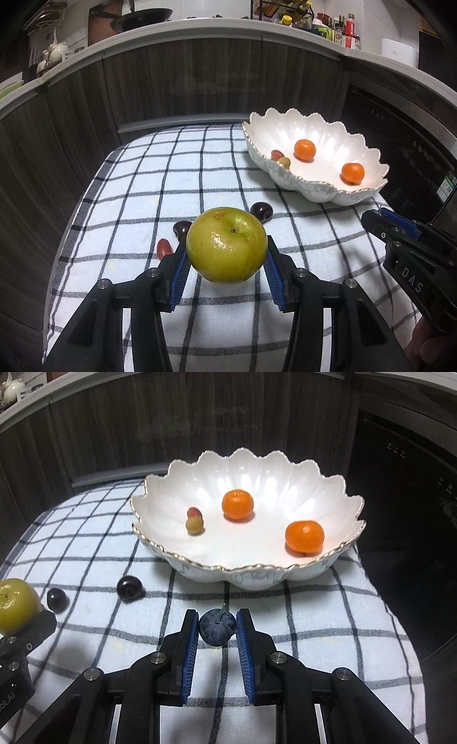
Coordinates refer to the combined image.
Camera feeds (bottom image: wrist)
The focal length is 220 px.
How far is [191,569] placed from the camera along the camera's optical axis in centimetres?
17.6

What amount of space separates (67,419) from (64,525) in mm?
481

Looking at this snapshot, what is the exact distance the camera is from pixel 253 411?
539mm

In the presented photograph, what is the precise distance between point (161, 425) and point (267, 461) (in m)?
0.405

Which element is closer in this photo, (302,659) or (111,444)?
(302,659)

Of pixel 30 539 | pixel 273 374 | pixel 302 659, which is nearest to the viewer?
pixel 302 659

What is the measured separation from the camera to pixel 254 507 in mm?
335

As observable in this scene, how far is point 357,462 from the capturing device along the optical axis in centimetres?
56.7

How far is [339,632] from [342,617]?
0.062ft

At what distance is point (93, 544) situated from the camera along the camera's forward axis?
285mm

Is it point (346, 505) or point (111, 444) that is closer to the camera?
point (346, 505)

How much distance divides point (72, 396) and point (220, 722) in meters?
0.845

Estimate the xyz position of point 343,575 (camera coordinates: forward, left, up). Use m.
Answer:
(0.228, -0.132, -0.020)

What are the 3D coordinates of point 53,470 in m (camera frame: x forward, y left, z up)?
(0.585, 0.651, 0.330)

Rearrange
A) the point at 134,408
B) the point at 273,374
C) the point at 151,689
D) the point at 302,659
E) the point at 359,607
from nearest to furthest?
the point at 151,689 → the point at 302,659 → the point at 359,607 → the point at 273,374 → the point at 134,408

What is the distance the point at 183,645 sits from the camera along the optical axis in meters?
0.087

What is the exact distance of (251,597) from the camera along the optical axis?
8.69 inches

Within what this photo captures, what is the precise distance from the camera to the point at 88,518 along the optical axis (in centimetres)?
33.3

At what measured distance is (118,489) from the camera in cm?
40.3

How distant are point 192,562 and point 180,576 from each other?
0.085 metres

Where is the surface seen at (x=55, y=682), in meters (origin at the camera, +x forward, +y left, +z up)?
(0.138, 0.165, -0.121)

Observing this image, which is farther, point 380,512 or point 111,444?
point 111,444

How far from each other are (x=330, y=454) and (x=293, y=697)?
771 mm
